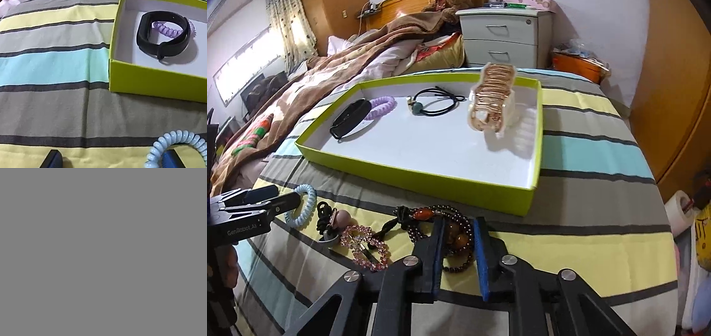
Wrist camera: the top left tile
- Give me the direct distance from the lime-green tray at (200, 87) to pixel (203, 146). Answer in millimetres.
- 44 mm.
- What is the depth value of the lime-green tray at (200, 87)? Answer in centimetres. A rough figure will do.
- 12 cm.
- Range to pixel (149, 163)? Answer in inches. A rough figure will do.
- 4 in.
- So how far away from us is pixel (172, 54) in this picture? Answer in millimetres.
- 162 mm.
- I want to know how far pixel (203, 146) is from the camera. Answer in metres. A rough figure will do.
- 0.11 m.
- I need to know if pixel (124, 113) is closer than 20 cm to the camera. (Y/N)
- Y.
